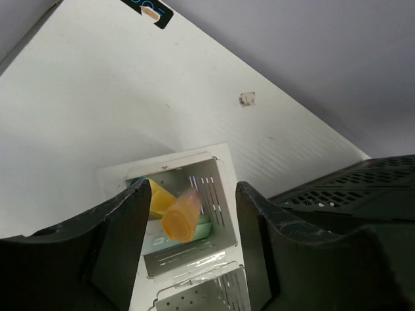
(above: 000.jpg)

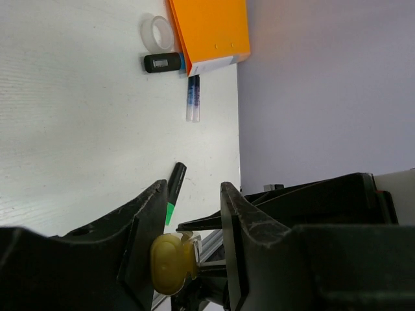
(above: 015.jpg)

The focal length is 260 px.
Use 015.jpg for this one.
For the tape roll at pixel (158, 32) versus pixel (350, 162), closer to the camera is the tape roll at pixel (158, 32).
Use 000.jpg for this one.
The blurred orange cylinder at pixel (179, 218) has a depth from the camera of 173 millimeters.
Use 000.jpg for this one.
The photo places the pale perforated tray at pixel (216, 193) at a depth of 223 millimeters.
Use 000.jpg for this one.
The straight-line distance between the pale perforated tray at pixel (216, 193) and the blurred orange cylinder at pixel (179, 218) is 57 millimeters.
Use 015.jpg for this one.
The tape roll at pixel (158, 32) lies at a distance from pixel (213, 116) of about 209 millimeters.
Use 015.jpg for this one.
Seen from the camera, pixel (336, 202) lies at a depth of 150 millimeters.
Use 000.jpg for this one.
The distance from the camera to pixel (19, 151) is 273 millimeters.
